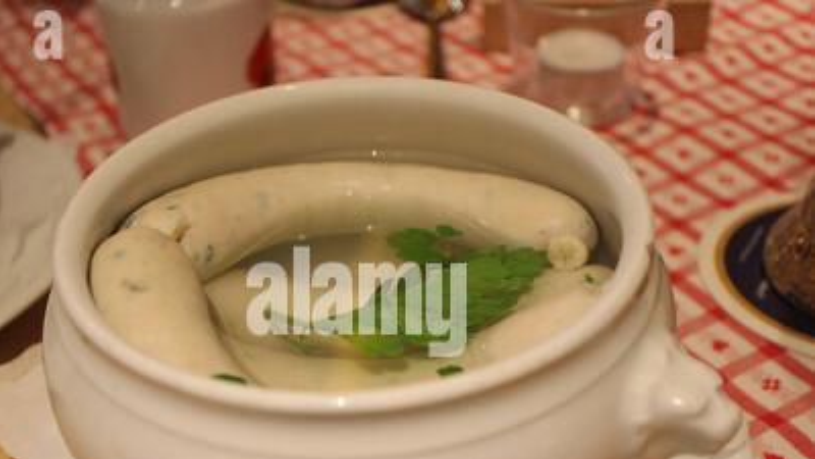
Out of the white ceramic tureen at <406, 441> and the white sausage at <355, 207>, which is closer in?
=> It's the white ceramic tureen.
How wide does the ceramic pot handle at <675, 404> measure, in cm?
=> That'd be about 3 centimetres.
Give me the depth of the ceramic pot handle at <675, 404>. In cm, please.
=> Close to 40 centimetres.
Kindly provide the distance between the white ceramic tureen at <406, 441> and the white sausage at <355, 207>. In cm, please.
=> They're about 14 centimetres apart.
